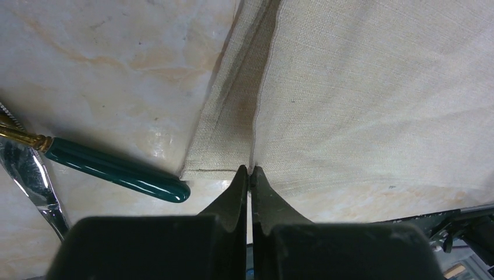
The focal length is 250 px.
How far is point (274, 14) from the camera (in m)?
0.113
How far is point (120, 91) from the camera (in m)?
0.117
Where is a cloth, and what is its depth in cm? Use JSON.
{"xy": [350, 102], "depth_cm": 16.3}
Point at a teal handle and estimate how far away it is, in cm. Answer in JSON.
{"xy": [146, 180], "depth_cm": 14.7}
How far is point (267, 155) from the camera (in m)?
0.176
